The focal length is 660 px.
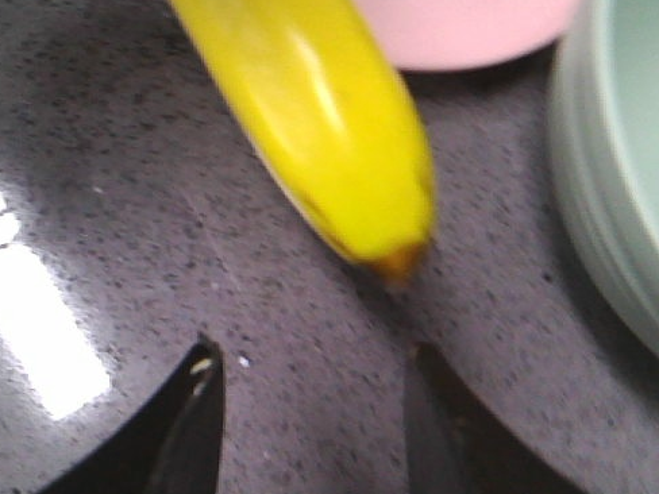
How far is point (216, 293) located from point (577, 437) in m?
0.139

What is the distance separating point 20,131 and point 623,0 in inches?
8.41

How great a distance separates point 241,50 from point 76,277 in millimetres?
127

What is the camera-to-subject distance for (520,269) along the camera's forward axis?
0.834 ft

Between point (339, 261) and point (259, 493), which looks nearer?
point (259, 493)

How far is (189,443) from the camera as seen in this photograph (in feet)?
0.291

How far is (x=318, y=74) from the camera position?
0.126m

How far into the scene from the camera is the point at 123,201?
23.2 centimetres

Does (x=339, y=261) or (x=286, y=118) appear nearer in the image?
(x=286, y=118)

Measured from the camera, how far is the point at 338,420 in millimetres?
230

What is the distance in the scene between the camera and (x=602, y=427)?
0.248 metres

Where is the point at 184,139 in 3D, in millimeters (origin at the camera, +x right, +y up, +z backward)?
(-53, 39, -240)

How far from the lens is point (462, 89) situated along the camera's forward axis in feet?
0.869

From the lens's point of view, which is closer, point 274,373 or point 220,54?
point 220,54

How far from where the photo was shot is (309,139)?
0.415ft

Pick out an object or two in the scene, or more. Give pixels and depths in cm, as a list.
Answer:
- tabletop [4, 290]: 21.9 cm

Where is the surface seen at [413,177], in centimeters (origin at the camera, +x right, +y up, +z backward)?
(1.7, 1.4, -13.0)

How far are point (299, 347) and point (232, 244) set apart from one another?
0.141 feet
